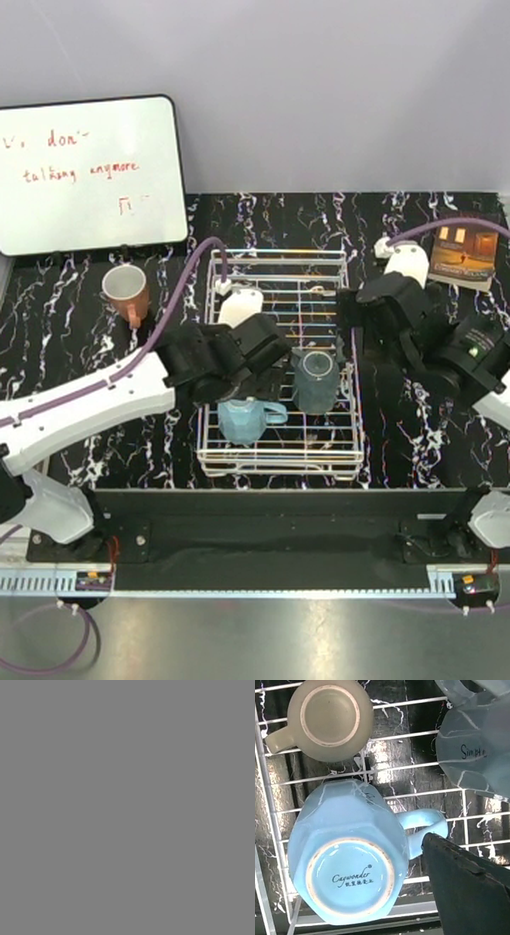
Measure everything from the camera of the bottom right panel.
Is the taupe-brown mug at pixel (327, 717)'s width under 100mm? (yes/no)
Yes.
